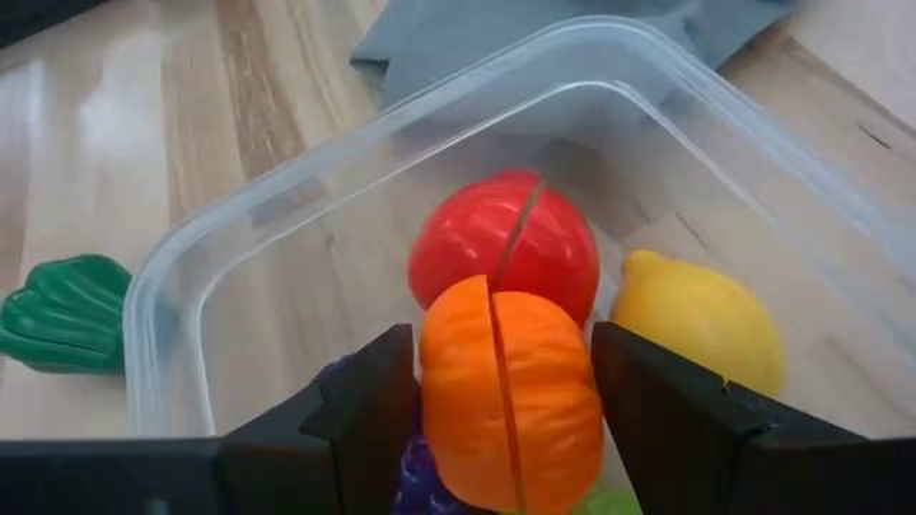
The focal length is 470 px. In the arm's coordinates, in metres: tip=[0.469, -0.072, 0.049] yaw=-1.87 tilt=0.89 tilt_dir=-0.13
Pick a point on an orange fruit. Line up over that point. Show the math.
Orange fruit: pixel (511, 401)
Spot straight below the gripper: (504, 339)
Offset right in the image ≈ 0.002 m
Offset up in the image ≈ -0.018 m
Image right, in the arm's axes = (cos(yaw), sin(yaw)) = (cos(-1.87), sin(-1.87)) = (-0.295, -0.956)
Image up, in the arm's axes = (-sin(yaw), cos(yaw)) = (0.956, -0.295)
Move = offset right × image right + offset up × image up = 0.002 × (-0.295, -0.956) + (-0.018) × (0.956, -0.295) = (-0.018, 0.003) m
Target = tip + move = (0.469, -0.072) + (-0.018, 0.003) = (0.451, -0.069) m
Length of the move = √((-0.018)² + 0.003²) = 0.018 m
Lined up to begin with (within 0.02 m)? 0.018 < 0.02, so yes
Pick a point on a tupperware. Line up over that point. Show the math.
Tupperware: pixel (188, 272)
Spot straight below the gripper: (504, 339)
Offset right in the image ≈ -0.090 m
Offset up in the image ≈ 0.024 m
Image right, in the arm's axes = (cos(yaw), sin(yaw)) = (cos(-1.87), sin(-1.87)) = (-0.295, -0.956)
Image up, in the arm's axes = (-sin(yaw), cos(yaw)) = (0.956, -0.295)
Move = offset right × image right + offset up × image up = -0.090 × (-0.295, -0.956) + 0.024 × (0.956, -0.295) = (0.049, 0.079) m
Target = tip + move = (0.469, -0.072) + (0.049, 0.079) = (0.518, 0.007) m
Length of the move = √(0.049² + 0.079²) = 0.093 m
Lined up to begin with (within 0.02 m)? 0.093 ≥ 0.02, so no
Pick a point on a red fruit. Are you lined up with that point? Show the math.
Red fruit: pixel (504, 243)
Spot straight below the gripper: (504, 339)
Offset right in the image ≈ 0.001 m
Offset up in the image ≈ 0.028 m
Image right, in the arm's axes = (cos(yaw), sin(yaw)) = (cos(-1.87), sin(-1.87)) = (-0.295, -0.956)
Image up, in the arm's axes = (-sin(yaw), cos(yaw)) = (0.956, -0.295)
Move = offset right × image right + offset up × image up = 0.001 × (-0.295, -0.956) + 0.028 × (0.956, -0.295) = (0.026, -0.009) m
Target = tip + move = (0.469, -0.072) + (0.026, -0.009) = (0.495, -0.081) m
Length of the move = √(0.026² + (-0.009)²) = 0.028 m
Lined up (within 0.02 m)? 0.028 ≥ 0.02, so no
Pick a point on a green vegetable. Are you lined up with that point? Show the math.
Green vegetable: pixel (65, 314)
Spot straight below the gripper: (504, 339)
Offset right in the image ≈ -0.169 m
Offset up in the image ≈ 0.029 m
Image right, in the arm's axes = (cos(yaw), sin(yaw)) = (cos(-1.87), sin(-1.87)) = (-0.295, -0.956)
Image up, in the arm's axes = (-sin(yaw), cos(yaw)) = (0.956, -0.295)
Move = offset right × image right + offset up × image up = -0.169 × (-0.295, -0.956) + 0.029 × (0.956, -0.295) = (0.078, 0.153) m
Target = tip + move = (0.469, -0.072) + (0.078, 0.153) = (0.547, 0.081) m
Length of the move = √(0.078² + 0.153²) = 0.172 m
Lined up (within 0.02 m)? 0.172 ≥ 0.02, so no
